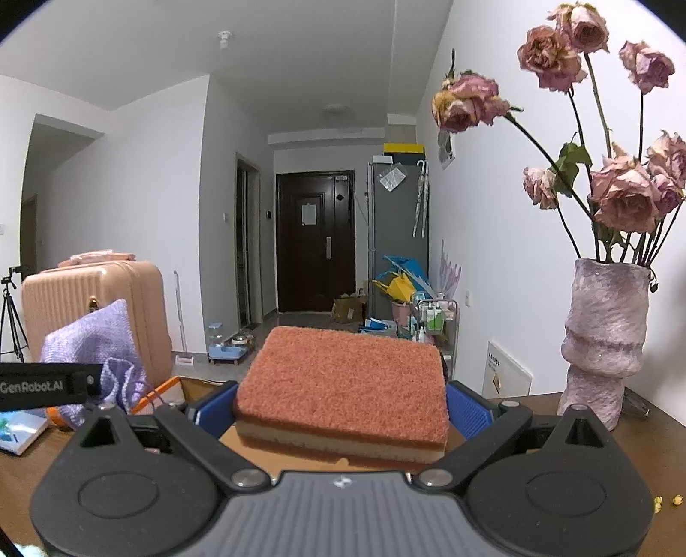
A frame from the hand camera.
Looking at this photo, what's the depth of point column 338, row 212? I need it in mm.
About 4580 mm from the camera.

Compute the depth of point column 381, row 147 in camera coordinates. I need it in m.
It's roughly 4.280 m from the lens.

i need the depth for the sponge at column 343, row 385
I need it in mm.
Somewhere near 135 mm.

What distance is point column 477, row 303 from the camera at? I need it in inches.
I'd estimate 60.3 in.

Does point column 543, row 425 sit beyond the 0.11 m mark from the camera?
nope

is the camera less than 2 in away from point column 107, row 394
nope

